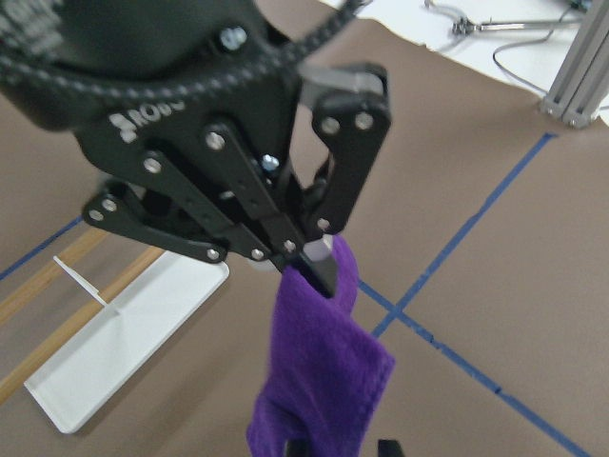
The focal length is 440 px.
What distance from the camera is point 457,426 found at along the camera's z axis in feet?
1.35

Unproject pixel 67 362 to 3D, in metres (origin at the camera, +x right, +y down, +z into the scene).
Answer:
(-0.260, 0.147, 0.479)

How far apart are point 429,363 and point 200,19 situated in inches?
15.87

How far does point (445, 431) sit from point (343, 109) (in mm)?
372

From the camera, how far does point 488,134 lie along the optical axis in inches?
22.12

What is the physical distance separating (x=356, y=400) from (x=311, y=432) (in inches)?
1.43

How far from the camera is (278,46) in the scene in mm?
130

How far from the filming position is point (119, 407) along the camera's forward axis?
0.45 meters

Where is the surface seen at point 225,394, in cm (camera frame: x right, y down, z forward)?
(-8.1, 17.0, 44.5)

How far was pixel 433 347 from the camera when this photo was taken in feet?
1.46

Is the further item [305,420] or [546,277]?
[546,277]

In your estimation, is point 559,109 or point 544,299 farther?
point 559,109

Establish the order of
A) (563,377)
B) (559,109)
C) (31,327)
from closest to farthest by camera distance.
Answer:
1. (563,377)
2. (31,327)
3. (559,109)

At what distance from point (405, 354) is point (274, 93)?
36.9 centimetres

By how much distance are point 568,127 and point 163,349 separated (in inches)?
21.89

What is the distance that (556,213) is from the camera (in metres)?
0.50

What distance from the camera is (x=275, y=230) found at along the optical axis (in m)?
0.18

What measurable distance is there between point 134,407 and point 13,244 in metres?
0.28

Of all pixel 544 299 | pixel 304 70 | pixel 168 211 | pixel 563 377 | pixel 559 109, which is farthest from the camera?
pixel 559 109

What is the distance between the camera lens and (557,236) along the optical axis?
0.49 m

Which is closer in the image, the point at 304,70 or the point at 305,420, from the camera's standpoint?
the point at 304,70

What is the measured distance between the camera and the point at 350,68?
0.15 m

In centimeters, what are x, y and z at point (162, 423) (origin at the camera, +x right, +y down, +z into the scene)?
(-14.3, 19.6, 43.9)
